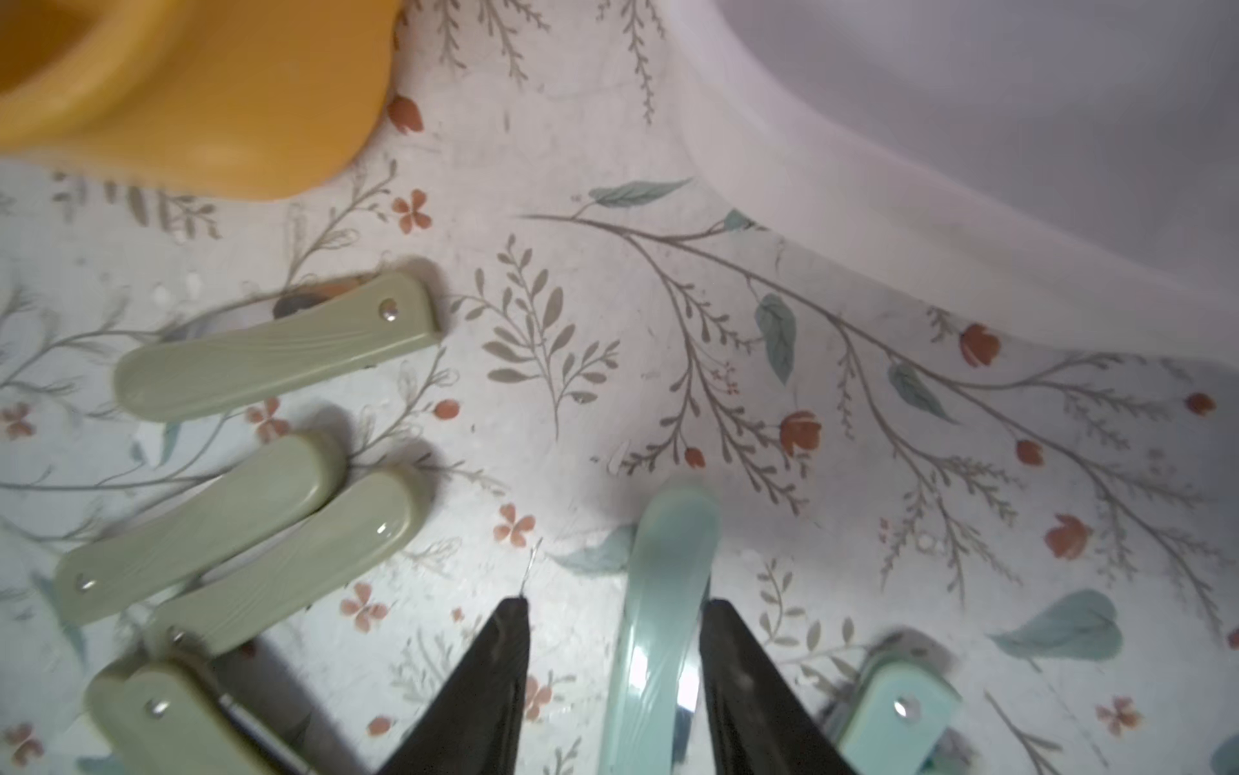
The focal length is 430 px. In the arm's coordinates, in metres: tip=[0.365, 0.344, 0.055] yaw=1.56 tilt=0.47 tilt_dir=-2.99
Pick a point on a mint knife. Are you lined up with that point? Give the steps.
Mint knife: at (664, 589)
Where the gripper would land: (625, 565)
Offset right in the picture: about 0.011 m
Offset up in the picture: about -0.006 m
Picture right, in the arm's axes = (cos(yaw), sin(yaw)) = (cos(1.56), sin(1.56)) = (0.011, 1.000)
Picture up, in the arm's axes = (-sin(yaw), cos(yaw)) = (-1.000, 0.011)
Move = offset right * picture right + offset up * picture up = 0.011 * (0.011, 1.000) + (-0.006) * (-1.000, 0.011) = (0.006, 0.011) m
Target = tip + move = (0.365, 0.344) + (0.006, 0.011) = (0.371, 0.355) m
Length of the move = sqrt(0.006^2 + 0.011^2) = 0.013 m
Lined up (within 0.02 m)? 0.013 < 0.02, so yes
